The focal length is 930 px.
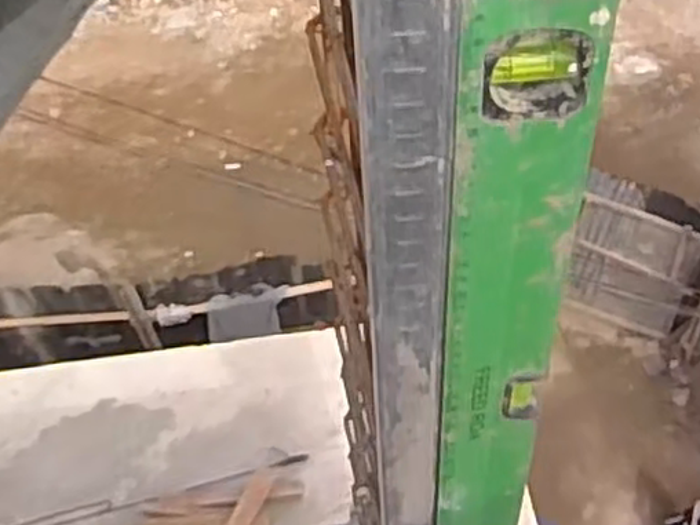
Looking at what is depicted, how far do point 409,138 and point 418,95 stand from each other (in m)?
0.02

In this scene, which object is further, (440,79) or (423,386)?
(423,386)

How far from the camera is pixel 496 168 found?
1.231ft

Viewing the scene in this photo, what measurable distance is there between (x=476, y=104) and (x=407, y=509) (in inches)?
13.71

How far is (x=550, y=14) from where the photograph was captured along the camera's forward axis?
1.053 ft

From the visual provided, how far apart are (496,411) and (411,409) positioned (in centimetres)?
4.9

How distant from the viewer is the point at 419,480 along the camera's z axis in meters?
0.58

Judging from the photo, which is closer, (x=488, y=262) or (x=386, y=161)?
(x=386, y=161)

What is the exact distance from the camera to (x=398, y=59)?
33.0 cm

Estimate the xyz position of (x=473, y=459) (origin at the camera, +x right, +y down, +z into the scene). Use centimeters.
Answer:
(7.6, 12.0, 56.0)

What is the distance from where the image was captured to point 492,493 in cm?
60.8

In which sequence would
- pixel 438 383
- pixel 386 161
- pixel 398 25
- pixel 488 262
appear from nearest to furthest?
pixel 398 25 → pixel 386 161 → pixel 488 262 → pixel 438 383

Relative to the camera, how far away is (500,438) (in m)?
0.55

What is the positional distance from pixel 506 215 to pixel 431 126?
0.07 metres

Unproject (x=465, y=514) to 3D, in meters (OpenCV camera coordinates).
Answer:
(0.078, 0.169, 0.618)

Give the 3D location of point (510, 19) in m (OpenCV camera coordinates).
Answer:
(0.056, -0.085, 0.321)

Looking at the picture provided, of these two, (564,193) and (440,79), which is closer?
(440,79)

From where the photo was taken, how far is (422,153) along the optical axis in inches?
14.37

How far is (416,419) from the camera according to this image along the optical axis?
530mm

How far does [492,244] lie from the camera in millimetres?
410

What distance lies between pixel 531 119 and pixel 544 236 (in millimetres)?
71

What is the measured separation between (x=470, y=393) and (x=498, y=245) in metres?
0.12

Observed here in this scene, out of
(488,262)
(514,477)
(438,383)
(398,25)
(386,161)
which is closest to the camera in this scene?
(398,25)
